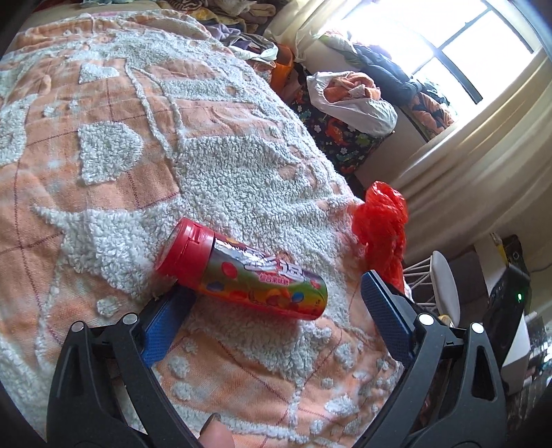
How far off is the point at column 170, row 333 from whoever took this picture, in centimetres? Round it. 7 centimetres
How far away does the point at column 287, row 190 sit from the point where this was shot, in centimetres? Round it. 18 centimetres
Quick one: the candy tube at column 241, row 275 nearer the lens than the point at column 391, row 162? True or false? true
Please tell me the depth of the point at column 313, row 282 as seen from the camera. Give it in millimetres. 119 millimetres
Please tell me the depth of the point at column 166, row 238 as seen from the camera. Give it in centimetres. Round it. 10 centimetres
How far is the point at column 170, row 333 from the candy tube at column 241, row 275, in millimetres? 43 millimetres
